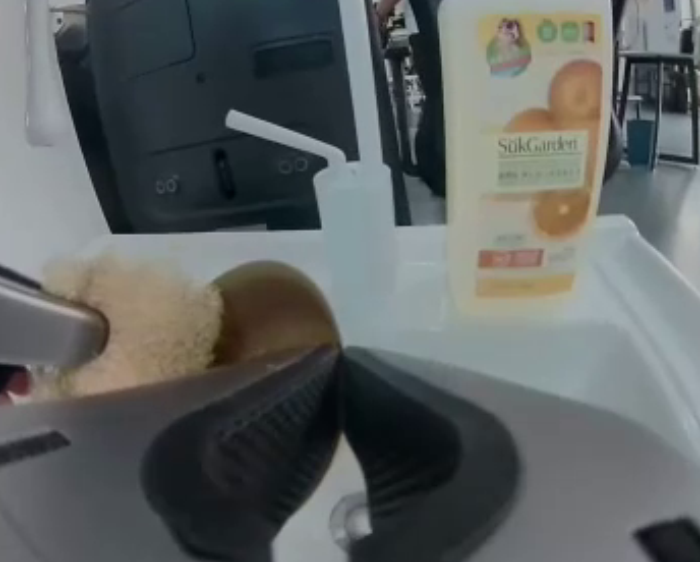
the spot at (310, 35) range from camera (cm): 34
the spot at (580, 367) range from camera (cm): 20
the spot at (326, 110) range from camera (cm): 40
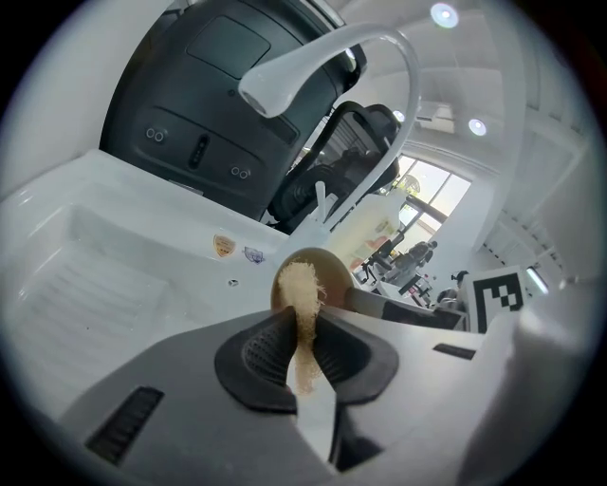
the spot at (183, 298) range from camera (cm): 18
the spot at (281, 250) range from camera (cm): 26
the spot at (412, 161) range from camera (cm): 442
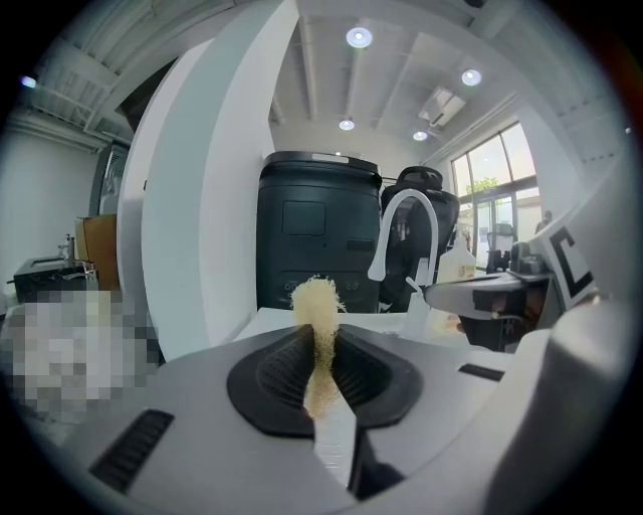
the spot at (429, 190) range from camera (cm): 64
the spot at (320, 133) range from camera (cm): 467
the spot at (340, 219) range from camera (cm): 55
